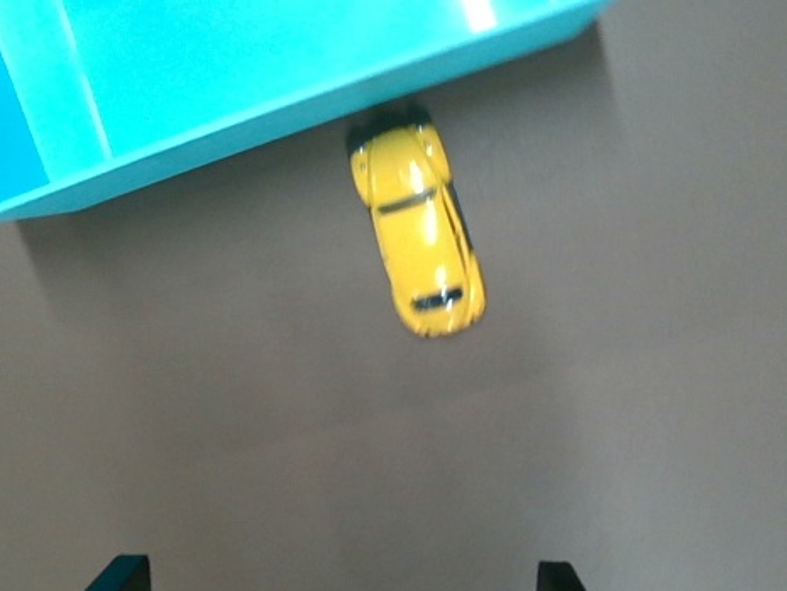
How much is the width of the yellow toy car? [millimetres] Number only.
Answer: 43
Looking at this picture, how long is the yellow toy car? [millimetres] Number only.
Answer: 106
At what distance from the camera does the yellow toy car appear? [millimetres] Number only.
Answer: 316
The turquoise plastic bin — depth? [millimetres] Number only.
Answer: 350
